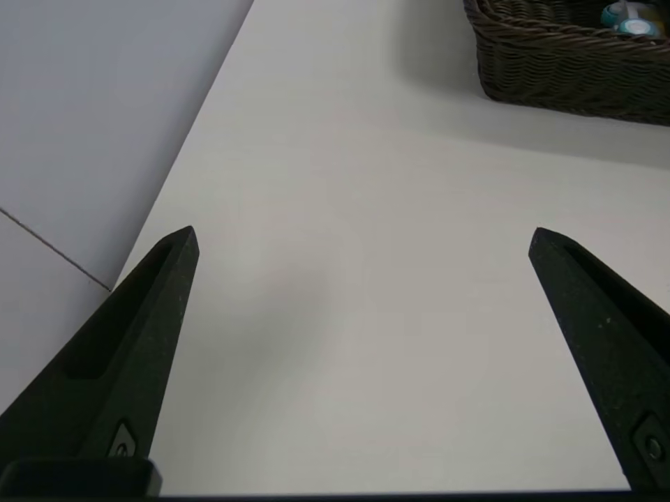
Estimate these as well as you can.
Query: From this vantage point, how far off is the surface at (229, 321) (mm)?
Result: The depth is 329 mm.
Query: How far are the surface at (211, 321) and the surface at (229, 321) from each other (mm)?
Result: The distance is about 14 mm.
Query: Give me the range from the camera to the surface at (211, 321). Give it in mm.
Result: I'd say 330 mm.
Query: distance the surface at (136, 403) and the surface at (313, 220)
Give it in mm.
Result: It's about 289 mm.
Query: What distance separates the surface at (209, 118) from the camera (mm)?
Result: The depth is 422 mm.
